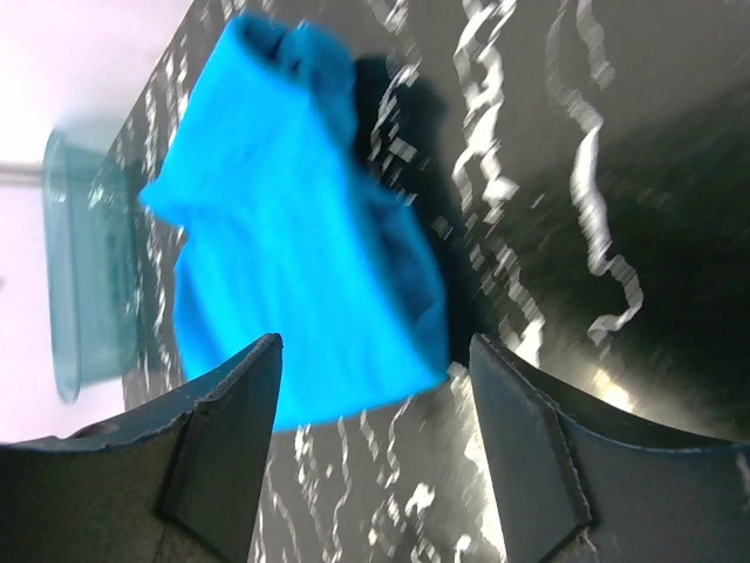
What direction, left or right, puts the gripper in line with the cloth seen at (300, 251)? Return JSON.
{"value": "left"}
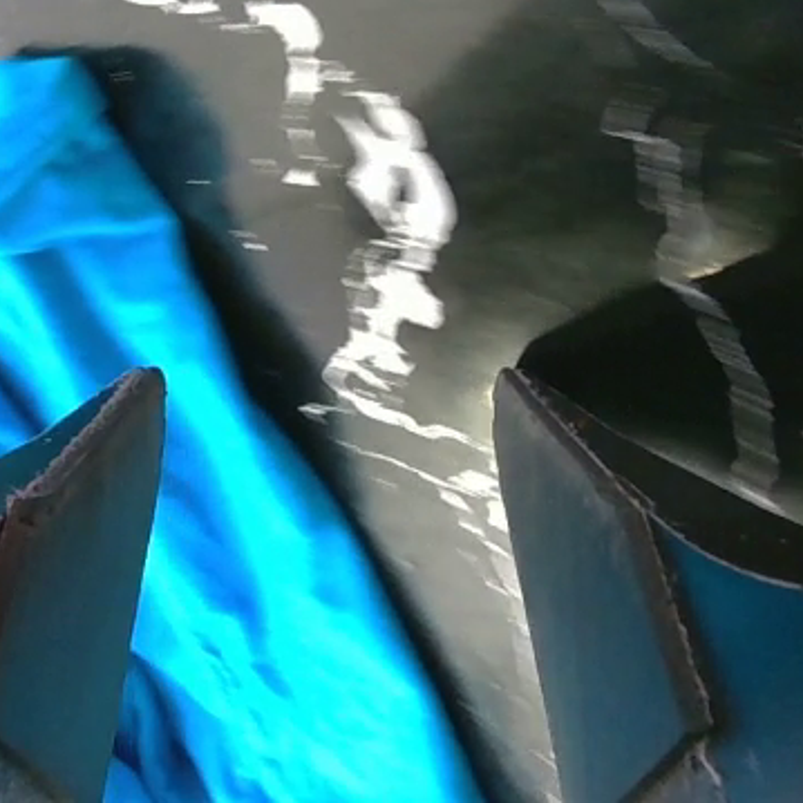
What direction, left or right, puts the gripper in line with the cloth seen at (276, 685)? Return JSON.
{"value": "left"}
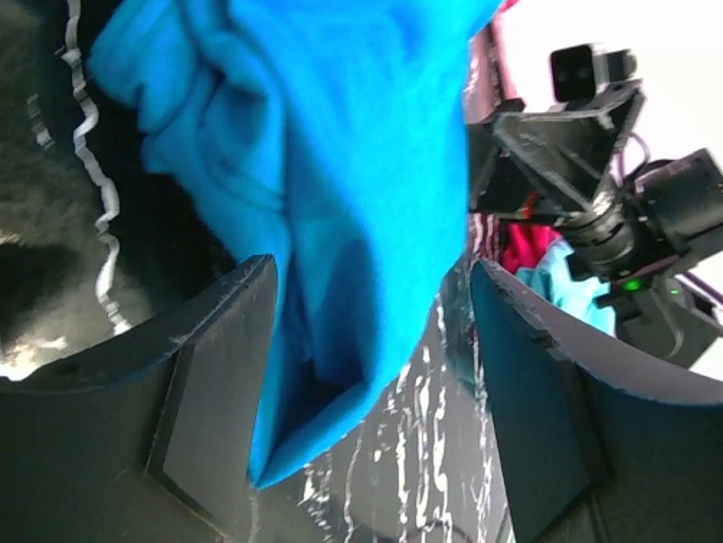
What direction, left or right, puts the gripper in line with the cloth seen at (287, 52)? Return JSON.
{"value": "left"}
